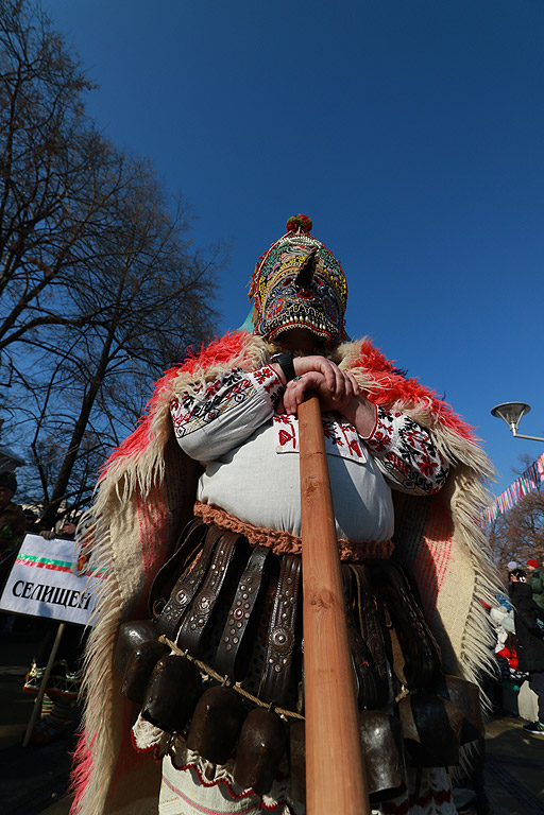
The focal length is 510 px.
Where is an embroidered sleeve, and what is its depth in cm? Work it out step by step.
Location: (224, 412)
Edge pixels: (177, 441), (278, 377)
Apparent size = √((278 - 177)² + (441 - 377)²) = 120 px
True size ≈ 27.1 cm
Depth = focal length · true size / apparent size = 510 · 27.1 / 120 = 115.2 cm
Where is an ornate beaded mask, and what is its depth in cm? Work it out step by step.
Location: (299, 287)
Edge pixels: (289, 219), (326, 344)
Apparent size = √((326 - 289)² + (344 - 219)²) = 130 px
True size ≈ 38.9 cm
Depth = focal length · true size / apparent size = 510 · 38.9 / 130 = 152.6 cm
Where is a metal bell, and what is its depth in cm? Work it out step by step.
Location: (259, 750)
Edge pixels: (253, 789), (267, 709)
Apparent size = √((267 - 253)² + (789 - 709)²) = 81 px
True size ≈ 14.2 cm
Depth = focal length · true size / apparent size = 510 · 14.2 / 81 = 89.4 cm
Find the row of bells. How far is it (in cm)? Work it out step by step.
Location: (277, 735)
Edge pixels: (124, 691), (456, 751)
Apparent size = √((456 - 124)² + (751 - 691)²) = 337 px
True size ≈ 62.3 cm
Depth = focal length · true size / apparent size = 510 · 62.3 / 337 = 94.3 cm
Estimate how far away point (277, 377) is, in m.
1.201
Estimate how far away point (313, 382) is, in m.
1.198
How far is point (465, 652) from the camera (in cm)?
121.3
